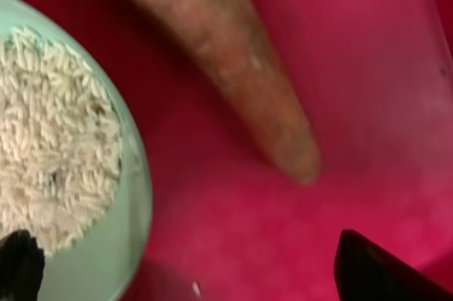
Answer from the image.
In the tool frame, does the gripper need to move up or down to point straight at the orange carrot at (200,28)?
Move the gripper up.
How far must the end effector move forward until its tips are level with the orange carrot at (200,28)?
The orange carrot at (200,28) is 0.041 metres ahead.
